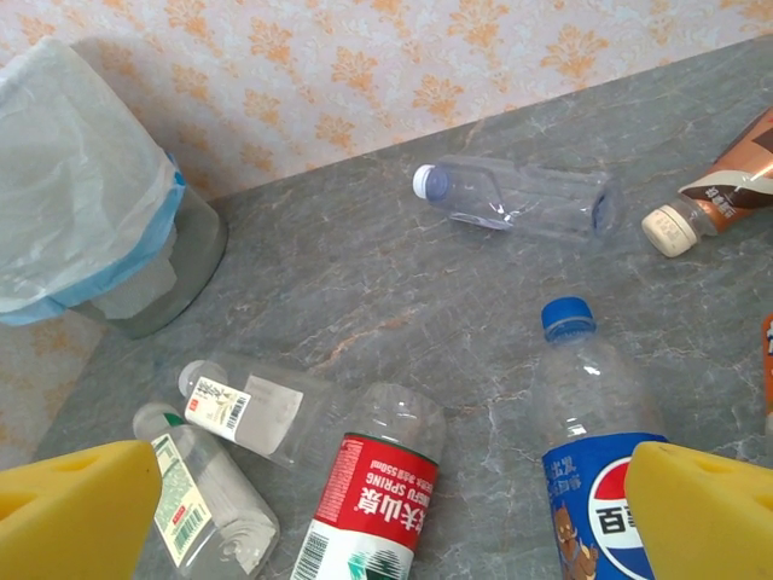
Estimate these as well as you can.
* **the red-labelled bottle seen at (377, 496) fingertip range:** 7.7 inches
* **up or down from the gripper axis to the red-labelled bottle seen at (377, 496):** down
